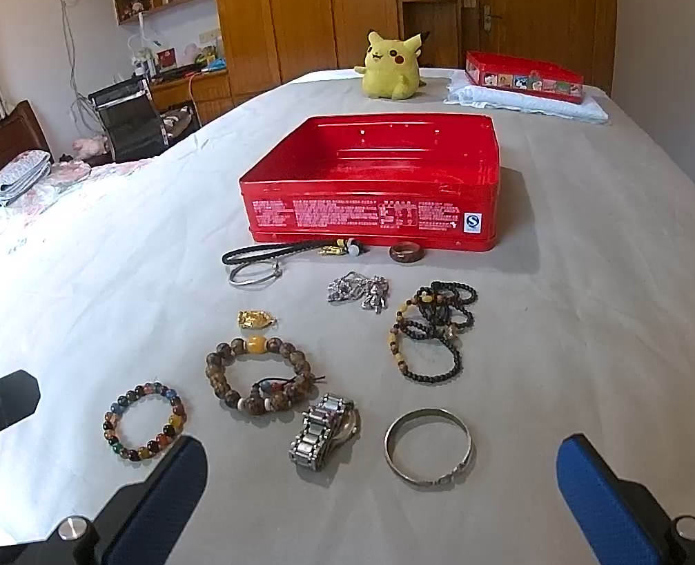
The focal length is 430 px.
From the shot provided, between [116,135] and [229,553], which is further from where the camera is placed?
[116,135]

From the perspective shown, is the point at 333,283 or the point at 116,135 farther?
the point at 116,135

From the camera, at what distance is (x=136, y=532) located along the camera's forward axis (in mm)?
67

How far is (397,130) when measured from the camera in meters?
0.546

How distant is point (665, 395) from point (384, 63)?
0.820m

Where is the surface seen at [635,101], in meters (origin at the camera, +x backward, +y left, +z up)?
(-1.807, -1.566, 1.063)

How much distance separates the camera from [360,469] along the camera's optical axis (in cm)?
21.7

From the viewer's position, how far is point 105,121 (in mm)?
2228

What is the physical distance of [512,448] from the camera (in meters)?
0.212

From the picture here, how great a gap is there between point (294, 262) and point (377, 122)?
0.268 meters

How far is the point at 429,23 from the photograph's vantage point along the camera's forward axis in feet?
7.045

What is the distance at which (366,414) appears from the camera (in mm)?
246

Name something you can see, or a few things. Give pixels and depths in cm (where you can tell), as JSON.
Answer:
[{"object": "stone ring", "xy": [406, 253]}, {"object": "open tin", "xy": [375, 216], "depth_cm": 38.0}, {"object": "bangle", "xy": [430, 447]}, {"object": "watch", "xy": [326, 430], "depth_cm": 22.5}, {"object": "small pendant", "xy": [257, 320], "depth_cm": 32.3}, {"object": "chain", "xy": [361, 289]}]

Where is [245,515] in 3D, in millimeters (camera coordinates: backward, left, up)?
(-200, 58, -124)

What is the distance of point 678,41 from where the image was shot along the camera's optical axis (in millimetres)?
1172

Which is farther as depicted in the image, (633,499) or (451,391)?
(451,391)

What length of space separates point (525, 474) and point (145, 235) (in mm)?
482

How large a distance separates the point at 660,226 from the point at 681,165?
4.746 ft
